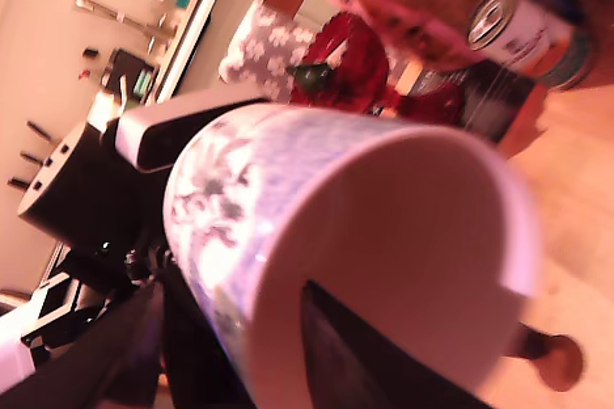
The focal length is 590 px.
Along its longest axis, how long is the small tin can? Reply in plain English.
The longest measurement of the small tin can is around 10.0 centimeters.

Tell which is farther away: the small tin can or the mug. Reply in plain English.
When the small tin can and the mug are compared by camera distance, the farther is the small tin can.

